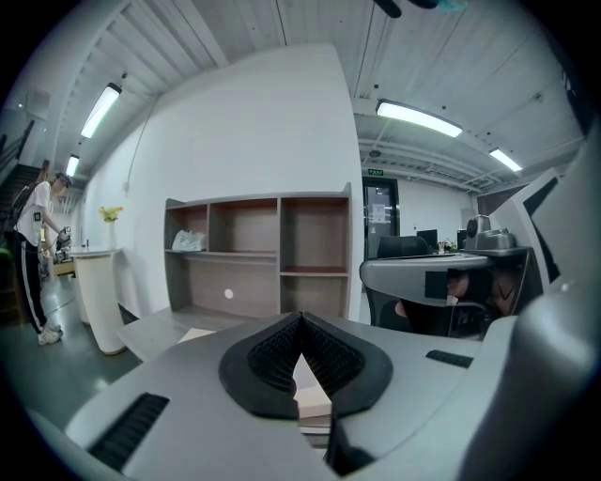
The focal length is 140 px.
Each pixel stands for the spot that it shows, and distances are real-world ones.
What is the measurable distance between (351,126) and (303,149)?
28.9 centimetres

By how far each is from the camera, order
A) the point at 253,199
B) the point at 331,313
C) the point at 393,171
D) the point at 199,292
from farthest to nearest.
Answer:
the point at 393,171
the point at 199,292
the point at 331,313
the point at 253,199

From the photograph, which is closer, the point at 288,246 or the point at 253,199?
the point at 253,199

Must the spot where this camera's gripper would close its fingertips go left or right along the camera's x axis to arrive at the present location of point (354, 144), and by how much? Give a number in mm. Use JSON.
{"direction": "right", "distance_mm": 263}

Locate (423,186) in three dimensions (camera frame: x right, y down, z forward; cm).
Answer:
(306.6, -134.8, 268.7)

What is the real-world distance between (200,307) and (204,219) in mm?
504

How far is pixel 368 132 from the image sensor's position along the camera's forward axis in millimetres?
1935

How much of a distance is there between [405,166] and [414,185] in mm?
506

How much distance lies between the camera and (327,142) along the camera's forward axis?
0.60m

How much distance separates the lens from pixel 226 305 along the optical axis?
2.187ft

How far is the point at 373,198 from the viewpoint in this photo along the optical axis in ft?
9.50

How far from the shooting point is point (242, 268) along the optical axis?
0.65 m

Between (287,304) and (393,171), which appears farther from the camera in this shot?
(393,171)

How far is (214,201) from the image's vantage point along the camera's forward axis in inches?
20.75

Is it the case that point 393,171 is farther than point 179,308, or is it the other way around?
point 393,171

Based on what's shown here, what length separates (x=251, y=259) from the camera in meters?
0.64

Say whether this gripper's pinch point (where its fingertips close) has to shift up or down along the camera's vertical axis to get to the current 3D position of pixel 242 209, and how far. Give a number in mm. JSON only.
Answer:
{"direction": "up", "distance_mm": 208}

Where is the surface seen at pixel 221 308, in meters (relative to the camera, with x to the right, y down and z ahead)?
(-0.423, 0.367, 0.671)

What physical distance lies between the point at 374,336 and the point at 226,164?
2.895 feet

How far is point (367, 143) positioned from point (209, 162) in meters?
2.68

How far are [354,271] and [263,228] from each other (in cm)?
45.3

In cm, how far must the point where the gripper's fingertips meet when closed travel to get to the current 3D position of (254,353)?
6.2

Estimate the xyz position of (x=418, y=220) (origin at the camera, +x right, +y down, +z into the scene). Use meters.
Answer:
(2.781, -0.489, 2.719)

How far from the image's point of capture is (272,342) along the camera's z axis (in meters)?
0.07

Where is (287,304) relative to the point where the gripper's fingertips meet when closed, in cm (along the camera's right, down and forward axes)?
(-6.0, 24.3, 51.5)

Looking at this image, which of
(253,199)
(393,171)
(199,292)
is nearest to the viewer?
(253,199)

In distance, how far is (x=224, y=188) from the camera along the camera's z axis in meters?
0.67
